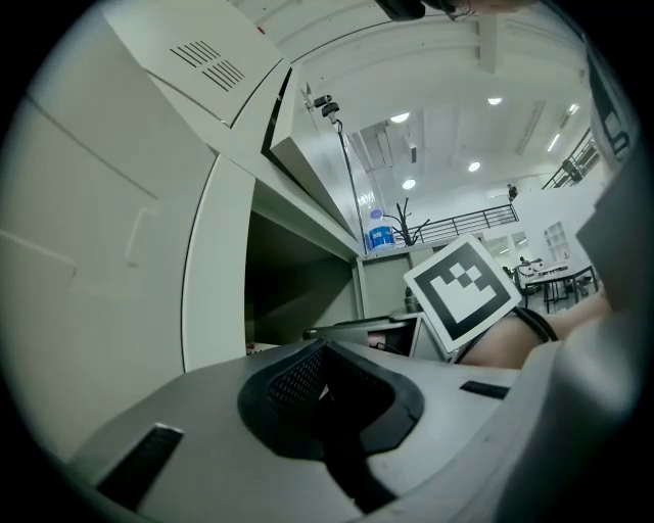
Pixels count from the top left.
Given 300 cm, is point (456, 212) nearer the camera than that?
No.
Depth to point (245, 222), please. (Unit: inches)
Looking through the camera, point (245, 222) is about 3.3 in away.
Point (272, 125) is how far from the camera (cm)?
The camera sees point (272, 125) at a depth of 12.7 cm.
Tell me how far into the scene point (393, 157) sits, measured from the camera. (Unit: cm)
Looking through the camera, point (393, 157) is about 373.4 cm away.
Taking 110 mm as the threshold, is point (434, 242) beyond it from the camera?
Yes.
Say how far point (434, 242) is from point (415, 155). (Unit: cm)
Straight-line distance, point (434, 242) to point (415, 155): 497.9 cm.
